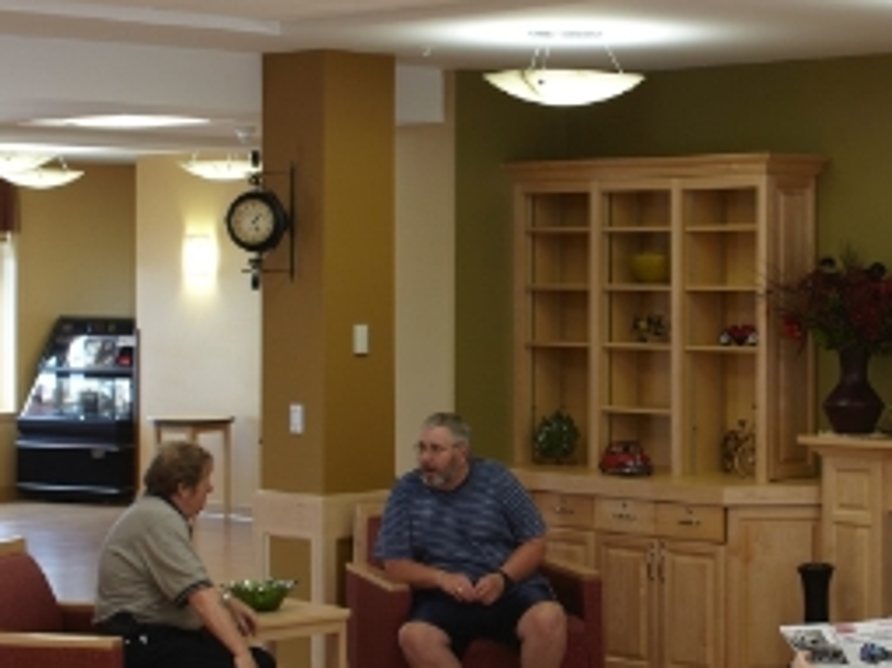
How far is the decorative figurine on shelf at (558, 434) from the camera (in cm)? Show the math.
Edge pixels: (558, 409), (558, 465)
Real size ≈ 23.4 cm
Apparent size = 465 - 409 = 56 px
Focal length ≈ 2470 px
Distance from the camera = focal length · real size / apparent size = 2470 · 23.4 / 56 = 1032.1 cm
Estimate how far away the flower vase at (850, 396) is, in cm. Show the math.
Edge pixels: (853, 349), (853, 434)
Real size ≈ 33.2 cm
Apparent size = 434 - 349 = 85 px
Distance from the camera = focal length · real size / apparent size = 2470 · 33.2 / 85 = 964.8 cm
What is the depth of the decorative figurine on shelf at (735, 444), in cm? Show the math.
Edge pixels: (742, 419), (740, 476)
Real size ≈ 23.3 cm
Apparent size = √((742 - 740)² + (476 - 419)²) = 57 px
Distance from the camera = focal length · real size / apparent size = 2470 · 23.3 / 57 = 1009.7 cm
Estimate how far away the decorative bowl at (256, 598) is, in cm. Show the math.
Edge pixels: (228, 588), (293, 587)
Real size ≈ 22.3 cm
Apparent size = √((293 - 228)² + (588 - 587)²) = 65 px
Distance from the camera = focal length · real size / apparent size = 2470 · 22.3 / 65 = 847.4 cm
